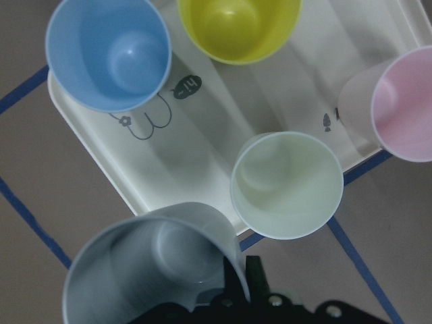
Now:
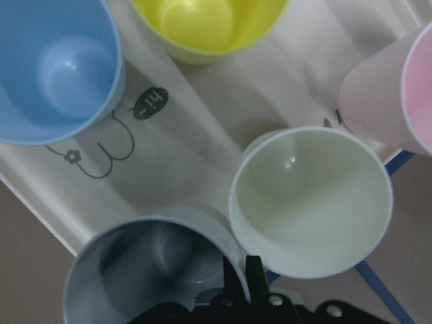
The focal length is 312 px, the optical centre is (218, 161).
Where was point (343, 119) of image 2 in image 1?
[340, 116]
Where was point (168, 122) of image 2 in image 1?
[199, 103]
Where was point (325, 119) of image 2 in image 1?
[326, 114]
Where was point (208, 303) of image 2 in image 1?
on the gripper
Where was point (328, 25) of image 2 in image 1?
[338, 37]
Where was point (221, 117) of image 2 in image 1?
[240, 103]
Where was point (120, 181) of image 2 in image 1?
[158, 144]
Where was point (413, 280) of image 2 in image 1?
[383, 254]
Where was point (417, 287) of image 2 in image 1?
[386, 260]
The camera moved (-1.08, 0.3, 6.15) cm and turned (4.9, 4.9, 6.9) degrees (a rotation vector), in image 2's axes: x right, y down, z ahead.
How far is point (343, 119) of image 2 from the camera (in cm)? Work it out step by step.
In image 1: (340, 116)
Lens distortion: small
Corrected for the turn = (340, 116) rotated by (-4.9, -4.9, -6.9) degrees = (305, 132)
Disparity in x = 305 - 343 = -38 px
Pixels from centre = 305 - 218 = 87 px
Depth = (focal length * move right - pixels from centre * move ahead) / disparity = (312 * (-1.08) - 87 * 6.15) / (-38) = (-336.96 - 535.05) / (-38) = -872.01 / (-38) = 22.9 cm
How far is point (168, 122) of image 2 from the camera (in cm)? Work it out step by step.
In image 1: (199, 103)
Lens distortion: small
Corrected for the turn = (199, 103) rotated by (-4.9, -4.9, -6.9) degrees = (167, 134)
Disparity in y = 134 - 122 = 12 px
Pixels from centre = 134 - 161 = -27 px
Depth = (focal length * move down - pixels from centre * move ahead) / disparity = (312 * 0.3 - (-27) * 6.15) / 12 = (93.6 - (-166.05)) / 12 = 259.65 / 12 = 21.6 cm
